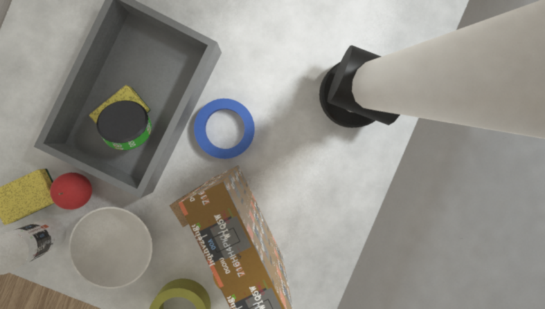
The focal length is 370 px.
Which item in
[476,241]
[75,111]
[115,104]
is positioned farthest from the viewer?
[75,111]

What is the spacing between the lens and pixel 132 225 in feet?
2.310

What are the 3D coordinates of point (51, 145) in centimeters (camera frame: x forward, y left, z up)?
(63.5, 38.4, 1.5)

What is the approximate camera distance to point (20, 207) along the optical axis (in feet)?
2.211

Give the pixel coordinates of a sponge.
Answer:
(25, 196)

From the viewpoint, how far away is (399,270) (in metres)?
0.738

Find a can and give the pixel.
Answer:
(124, 125)

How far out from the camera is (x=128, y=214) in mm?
684

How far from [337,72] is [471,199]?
308 mm

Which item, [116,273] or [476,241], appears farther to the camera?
[116,273]

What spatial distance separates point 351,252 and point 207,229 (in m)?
0.407

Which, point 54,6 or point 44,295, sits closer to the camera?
point 54,6

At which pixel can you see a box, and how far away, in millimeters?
(238, 243), 412 millimeters

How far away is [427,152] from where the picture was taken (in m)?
0.830

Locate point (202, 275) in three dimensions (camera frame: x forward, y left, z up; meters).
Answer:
(0.717, 0.138, -0.237)

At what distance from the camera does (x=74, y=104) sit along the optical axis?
0.663 metres

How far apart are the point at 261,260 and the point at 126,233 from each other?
397mm

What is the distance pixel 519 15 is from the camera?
0.189 meters

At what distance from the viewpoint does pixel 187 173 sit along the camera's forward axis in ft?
2.329

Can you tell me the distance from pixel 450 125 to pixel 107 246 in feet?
2.426
